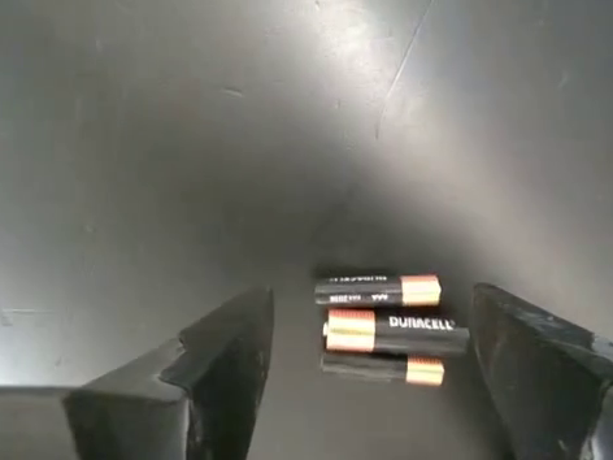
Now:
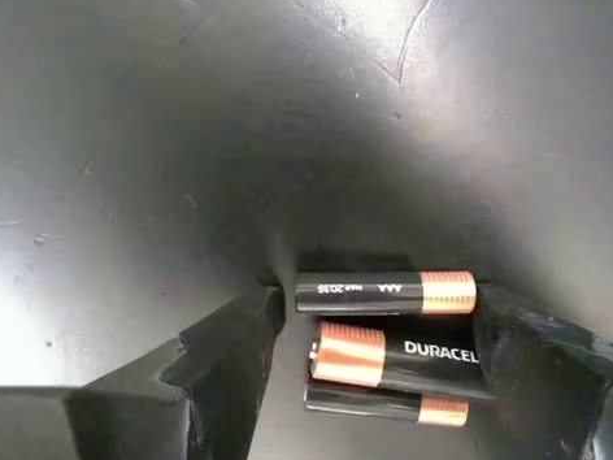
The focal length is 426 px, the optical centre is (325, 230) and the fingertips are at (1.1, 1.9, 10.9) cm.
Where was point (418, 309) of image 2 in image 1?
[400, 302]
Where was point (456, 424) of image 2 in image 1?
[436, 381]
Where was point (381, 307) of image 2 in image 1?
[373, 300]
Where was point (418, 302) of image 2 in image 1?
[399, 296]
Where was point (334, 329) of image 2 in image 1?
[339, 313]
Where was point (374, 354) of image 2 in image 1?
[368, 328]
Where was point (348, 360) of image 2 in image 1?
[350, 334]
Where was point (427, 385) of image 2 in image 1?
[410, 346]
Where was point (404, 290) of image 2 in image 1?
[389, 288]
